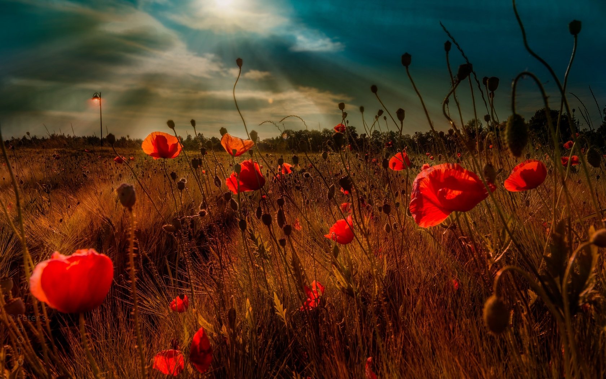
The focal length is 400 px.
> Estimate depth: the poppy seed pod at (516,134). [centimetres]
approximately 21.7 centimetres
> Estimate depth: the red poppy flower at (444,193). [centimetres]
approximately 30.1 centimetres
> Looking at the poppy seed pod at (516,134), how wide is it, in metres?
approximately 0.013 metres
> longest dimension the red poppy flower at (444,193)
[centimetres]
approximately 6.5 centimetres
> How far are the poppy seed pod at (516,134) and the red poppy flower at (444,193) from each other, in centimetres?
approximately 9.1 centimetres
